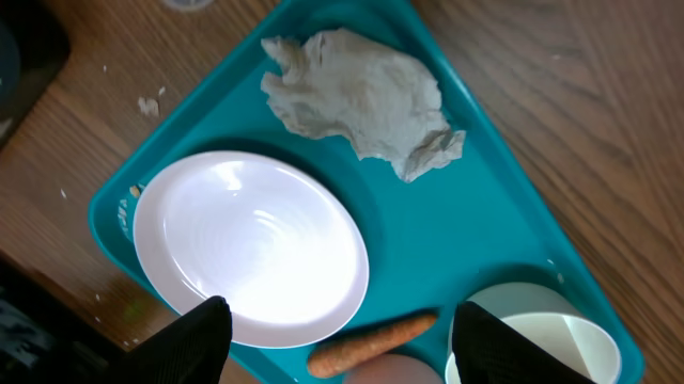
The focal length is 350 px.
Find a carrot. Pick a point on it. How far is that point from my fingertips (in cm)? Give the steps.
Where the fingertips would meet: at (339, 315), depth ≈ 9.5 cm
Carrot: at (345, 352), depth ≈ 30.0 cm
Forward = object depth - fingertip depth = 30.0 - 9.5 = 20.5 cm
Right of the fingertips ≈ 0.3 cm
Down from the fingertips ≈ 10.5 cm
Straight-line distance = √(forward² + right² + down²) = √(20.5² + 0.3² + 10.5²) = 23.0 cm
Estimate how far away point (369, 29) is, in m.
0.205
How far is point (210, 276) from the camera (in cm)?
30.3
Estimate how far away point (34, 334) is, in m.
0.330
